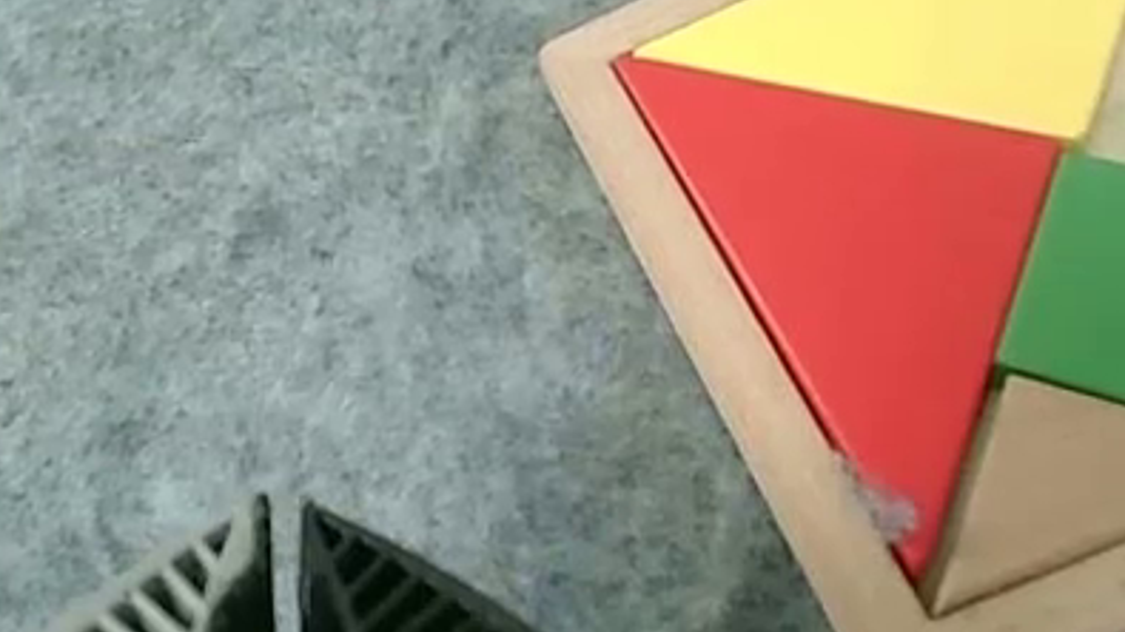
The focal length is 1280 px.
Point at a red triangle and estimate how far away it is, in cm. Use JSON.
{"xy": [872, 226], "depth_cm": 18.3}
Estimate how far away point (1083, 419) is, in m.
0.163
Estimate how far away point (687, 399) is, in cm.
19.0
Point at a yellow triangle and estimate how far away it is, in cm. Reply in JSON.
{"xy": [978, 12], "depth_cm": 19.6}
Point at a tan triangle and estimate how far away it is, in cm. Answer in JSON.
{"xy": [1080, 471], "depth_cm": 16.0}
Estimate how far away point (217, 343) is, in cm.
22.0
